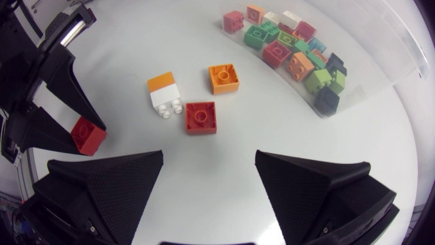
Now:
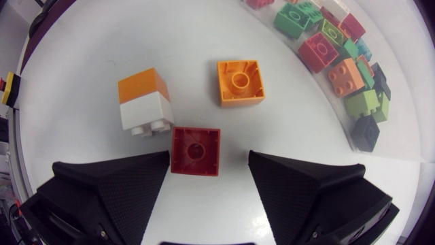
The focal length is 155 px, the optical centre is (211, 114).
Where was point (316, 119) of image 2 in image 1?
[282, 98]
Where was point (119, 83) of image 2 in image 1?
[148, 81]
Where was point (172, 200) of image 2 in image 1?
[184, 161]
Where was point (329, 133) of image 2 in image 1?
[295, 106]
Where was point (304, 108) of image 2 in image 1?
[271, 92]
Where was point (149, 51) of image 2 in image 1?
[162, 66]
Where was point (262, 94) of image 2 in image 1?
[237, 81]
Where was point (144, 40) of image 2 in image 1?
[157, 59]
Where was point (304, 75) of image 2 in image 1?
[270, 72]
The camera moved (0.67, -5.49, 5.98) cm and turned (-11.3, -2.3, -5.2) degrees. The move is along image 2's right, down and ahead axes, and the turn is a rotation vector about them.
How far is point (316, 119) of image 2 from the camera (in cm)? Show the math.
Same point in image 1: (282, 98)
Lens distortion: too large to triangulate
Estimated depth ≈ 12.4 cm
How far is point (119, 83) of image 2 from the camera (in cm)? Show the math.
Same point in image 1: (148, 81)
Lens distortion: too large to triangulate
Estimated depth ≈ 10.0 cm
